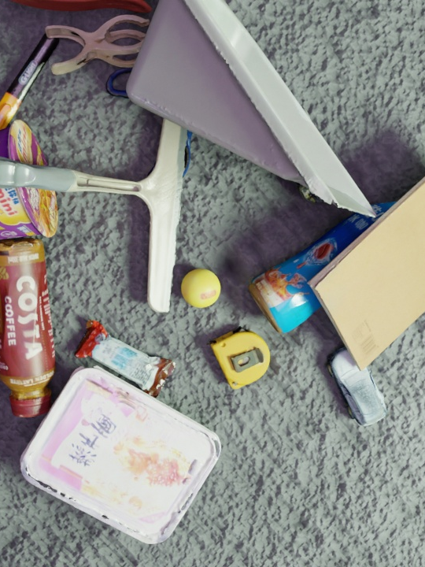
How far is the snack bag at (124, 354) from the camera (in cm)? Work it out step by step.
Endpoints: (83, 337), (166, 380)
Actual size ≈ 9.7 cm
Apparent size = √((166 - 83)² + (380 - 337)²) = 93 px
Focal length ≈ 720 px
Depth = focal length × actual size / apparent size = 720 × 9.7 / 93 = 75.1 cm
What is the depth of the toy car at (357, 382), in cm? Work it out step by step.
Endpoints: (339, 349), (376, 422)
Actual size ≈ 8.9 cm
Apparent size = √((376 - 339)² + (422 - 349)²) = 82 px
Depth = focal length × actual size / apparent size = 720 × 8.9 / 82 = 78.1 cm
